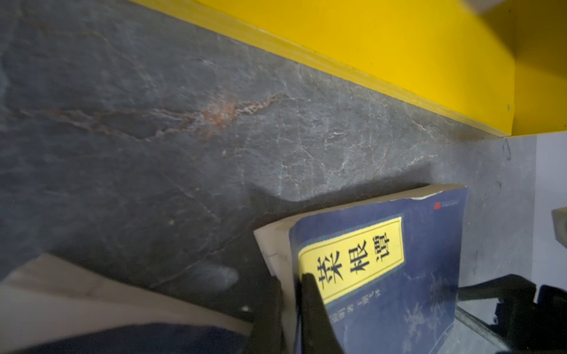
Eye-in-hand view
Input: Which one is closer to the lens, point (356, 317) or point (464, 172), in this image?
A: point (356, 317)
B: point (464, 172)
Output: A
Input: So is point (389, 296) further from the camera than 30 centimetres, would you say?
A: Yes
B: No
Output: B
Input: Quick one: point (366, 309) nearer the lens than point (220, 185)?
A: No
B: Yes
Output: A
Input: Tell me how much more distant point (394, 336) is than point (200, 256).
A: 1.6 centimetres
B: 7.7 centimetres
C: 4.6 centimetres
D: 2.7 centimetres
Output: C
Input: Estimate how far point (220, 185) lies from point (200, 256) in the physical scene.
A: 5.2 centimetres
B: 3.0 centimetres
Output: B
